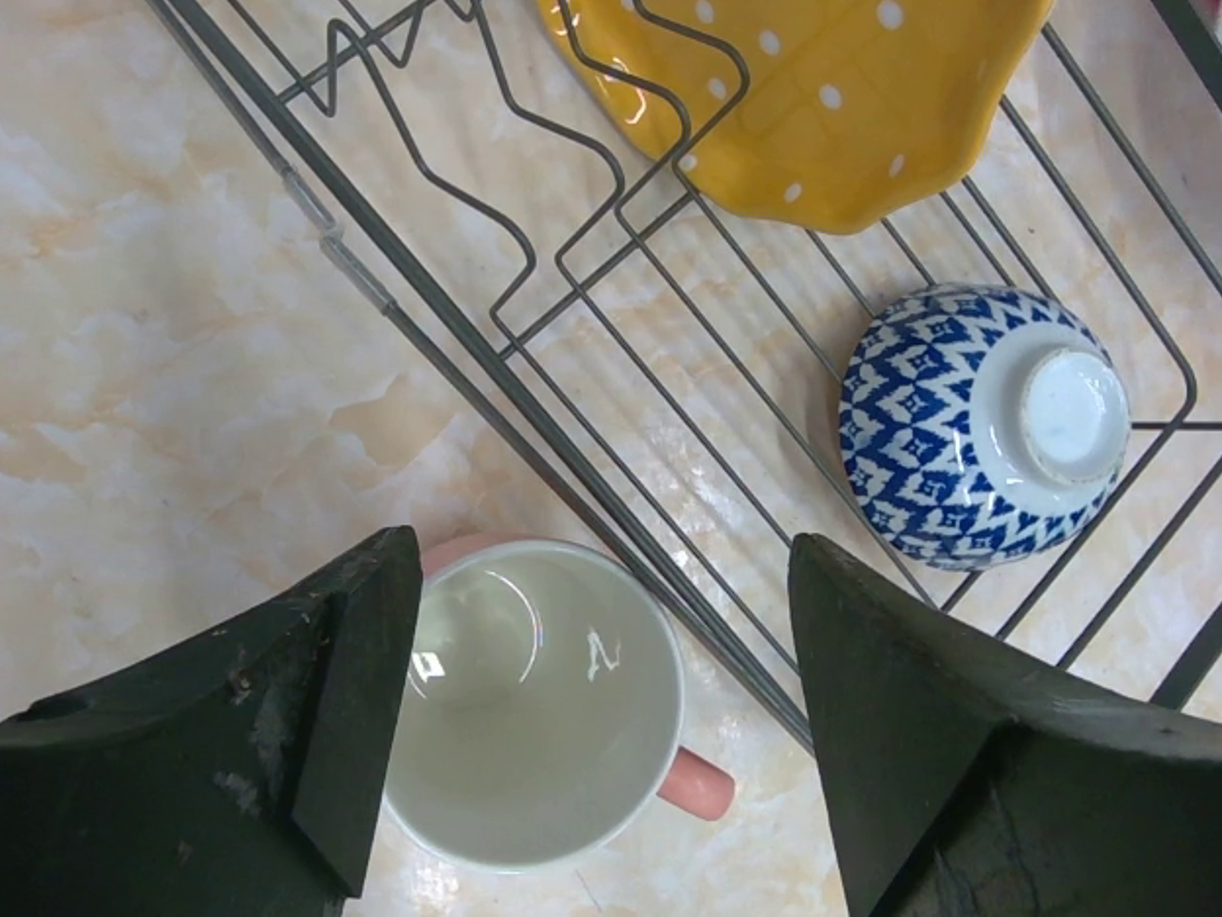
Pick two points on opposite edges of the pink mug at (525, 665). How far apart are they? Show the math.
Actual size ≈ 8.2 cm
Opposite edges: (491, 536), (575, 852)
Apparent size = √((575 − 491)² + (852 − 536)²) = 327 px
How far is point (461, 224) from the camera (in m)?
0.311
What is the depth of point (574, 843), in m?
0.210
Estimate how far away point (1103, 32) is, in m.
0.409
